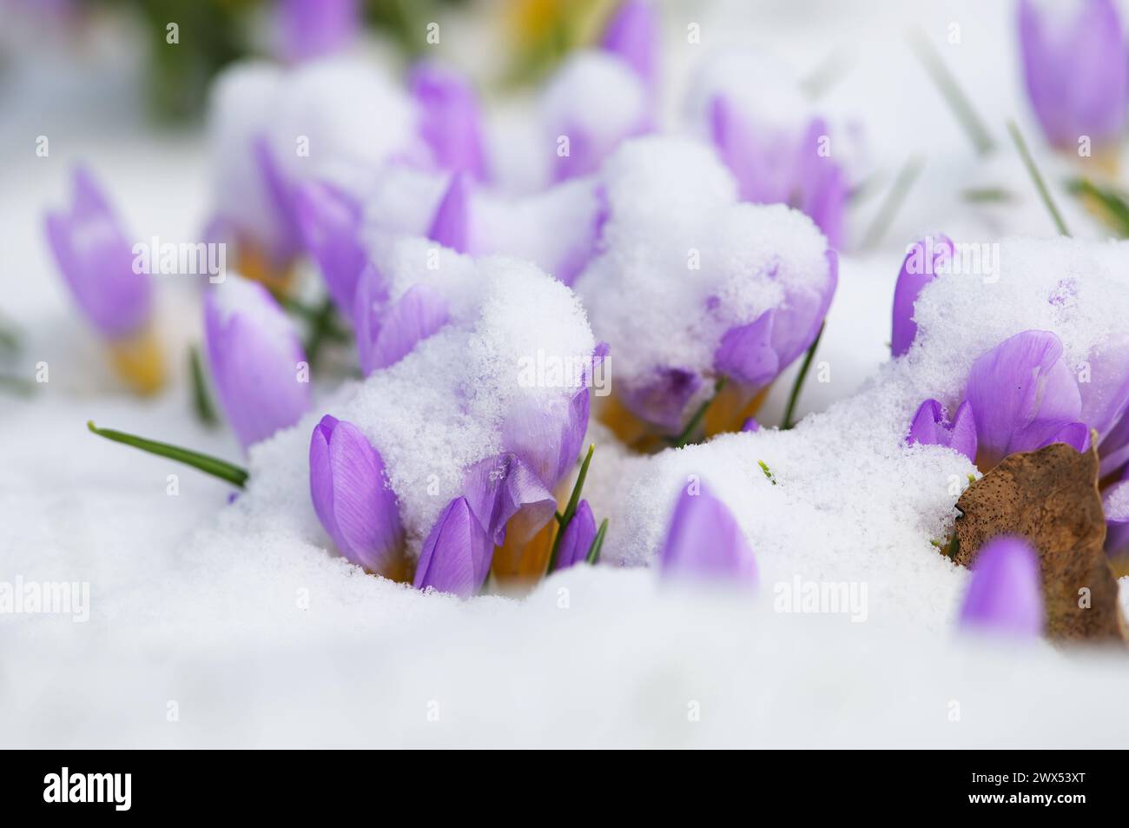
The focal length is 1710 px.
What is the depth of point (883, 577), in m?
0.314
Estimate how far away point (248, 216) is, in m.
0.488
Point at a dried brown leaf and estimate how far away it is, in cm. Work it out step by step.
Pixel: (1053, 531)
Edge pixels: (1007, 456), (1109, 637)
Apparent size = √((1109 − 1007)² + (637 − 456)²) = 208 px
True size ≈ 3.8 cm
Depth = focal length × true size ÷ apparent size = 1710 × 3.8 ÷ 208 = 31.2 cm
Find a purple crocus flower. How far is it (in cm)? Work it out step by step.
Pixel: (254, 361)
Edge pixels: (232, 274), (274, 431)
Apparent size = √((274 − 232)² + (431 − 274)²) = 163 px
True size ≈ 3.5 cm
Depth = focal length × true size ÷ apparent size = 1710 × 3.5 ÷ 163 = 36.7 cm
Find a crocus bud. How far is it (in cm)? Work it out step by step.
Pixel: (108, 281)
Edge pixels: (74, 172), (150, 391)
Apparent size = √((150 − 74)² + (391 − 172)²) = 232 px
True size ≈ 6.3 cm
Depth = focal length × true size ÷ apparent size = 1710 × 6.3 ÷ 232 = 46.4 cm
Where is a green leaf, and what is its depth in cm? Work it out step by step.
Pixel: (177, 454)
Edge pixels: (86, 425), (247, 478)
Apparent size = √((247 − 86)² + (478 − 425)²) = 169 px
True size ≈ 3.6 cm
Depth = focal length × true size ÷ apparent size = 1710 × 3.6 ÷ 169 = 36.4 cm
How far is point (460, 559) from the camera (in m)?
0.325
